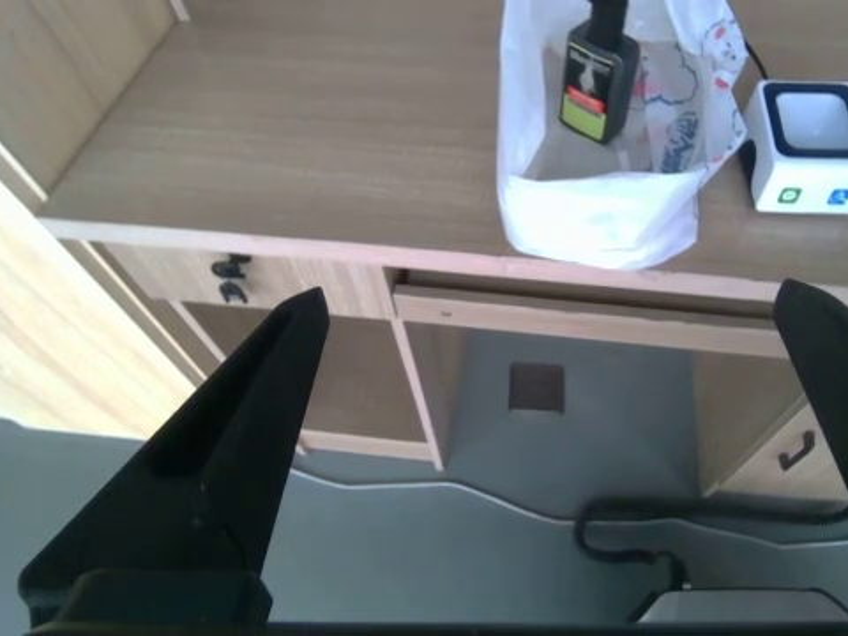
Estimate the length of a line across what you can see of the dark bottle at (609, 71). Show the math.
Actual size ~ 6.2 cm
Opposite edges: (566, 67), (634, 74)
Apparent size = sqrt((634 - 566)**2 + (74 - 67)**2) = 68 px
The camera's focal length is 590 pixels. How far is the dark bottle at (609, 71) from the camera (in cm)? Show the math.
Distance = focal length * actual size / apparent size = 590 * 6.2 / 68 = 53.8 cm
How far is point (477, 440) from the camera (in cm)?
116.1
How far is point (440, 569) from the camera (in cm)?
103.0
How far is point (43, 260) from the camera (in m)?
0.603
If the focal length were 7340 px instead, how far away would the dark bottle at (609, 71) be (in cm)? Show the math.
Distance = focal length * actual size / apparent size = 7340 * 6.2 / 68 = 669.2 cm
